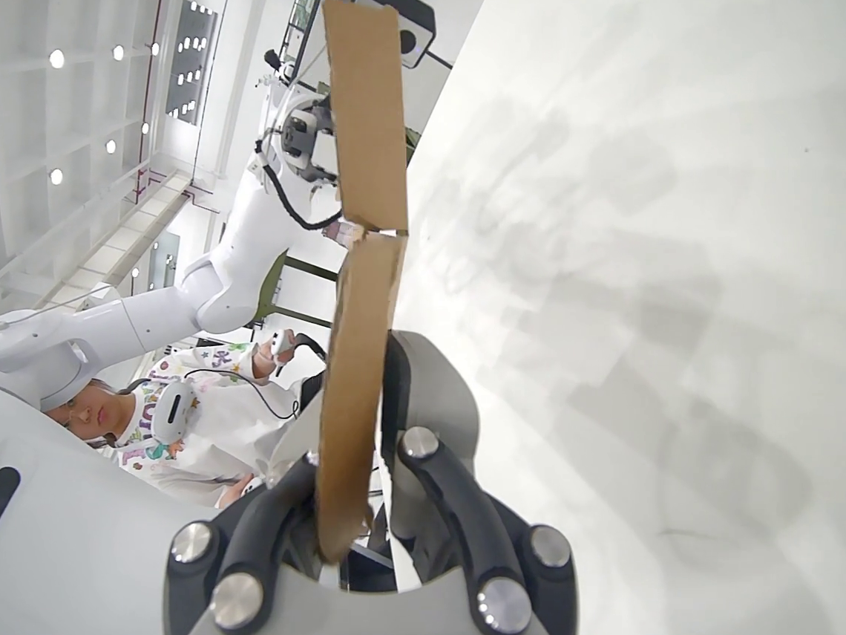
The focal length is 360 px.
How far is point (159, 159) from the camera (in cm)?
559.1
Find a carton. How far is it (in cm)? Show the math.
Position in the image: (362, 202)
Endpoints: (360, 535), (366, 6)
Size in the image = √((366 − 360)² + (535 − 6)²) = 529 px
Real size ≈ 12.8 cm
Distance from the camera = focal length × real size / size in the image = 360 × 12.8 / 529 = 8.7 cm
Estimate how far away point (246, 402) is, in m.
0.929
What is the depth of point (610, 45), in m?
0.264
